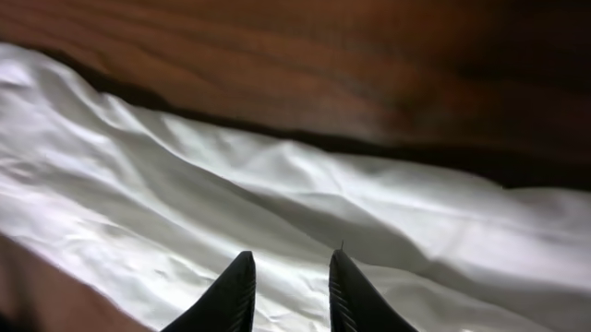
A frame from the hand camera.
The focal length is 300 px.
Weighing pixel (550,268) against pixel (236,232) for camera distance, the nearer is pixel (550,268).
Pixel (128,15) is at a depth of 18.5 cm.
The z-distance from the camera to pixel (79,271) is 29.0 cm.
